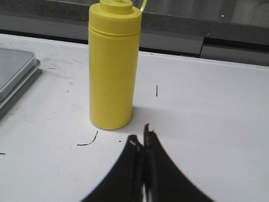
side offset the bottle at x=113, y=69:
3.4 cm left
